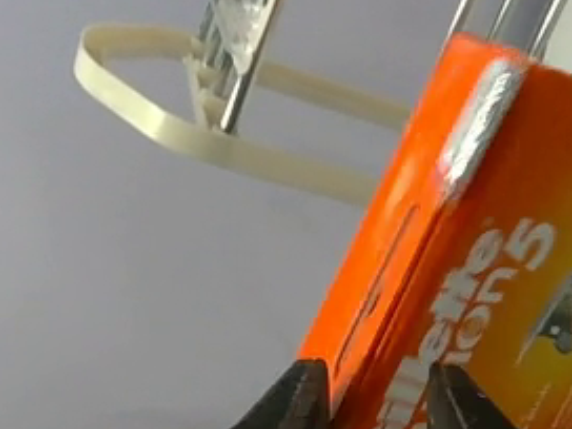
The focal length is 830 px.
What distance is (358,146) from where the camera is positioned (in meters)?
0.809

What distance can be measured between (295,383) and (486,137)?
0.058 meters

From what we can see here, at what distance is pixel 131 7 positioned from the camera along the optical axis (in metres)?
0.746

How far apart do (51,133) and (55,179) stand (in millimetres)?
39

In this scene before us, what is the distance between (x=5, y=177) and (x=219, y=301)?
21.2 cm

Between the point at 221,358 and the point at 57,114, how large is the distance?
10.23 inches

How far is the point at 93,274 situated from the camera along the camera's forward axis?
746 millimetres

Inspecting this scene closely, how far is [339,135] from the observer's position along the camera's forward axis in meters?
0.803

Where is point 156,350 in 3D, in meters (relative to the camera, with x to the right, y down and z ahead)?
(-0.115, 0.124, 0.763)

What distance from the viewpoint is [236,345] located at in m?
0.783

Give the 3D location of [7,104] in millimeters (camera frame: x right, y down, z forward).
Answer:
(-228, -90, 721)

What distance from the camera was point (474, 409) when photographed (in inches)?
4.35

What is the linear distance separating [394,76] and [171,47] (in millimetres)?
347

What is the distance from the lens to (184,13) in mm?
759

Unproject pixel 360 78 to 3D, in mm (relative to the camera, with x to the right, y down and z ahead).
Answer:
(74, -130, 807)

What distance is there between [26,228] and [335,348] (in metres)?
0.610

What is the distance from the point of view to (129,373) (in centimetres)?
75.7

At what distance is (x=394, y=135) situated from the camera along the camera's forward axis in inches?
32.20
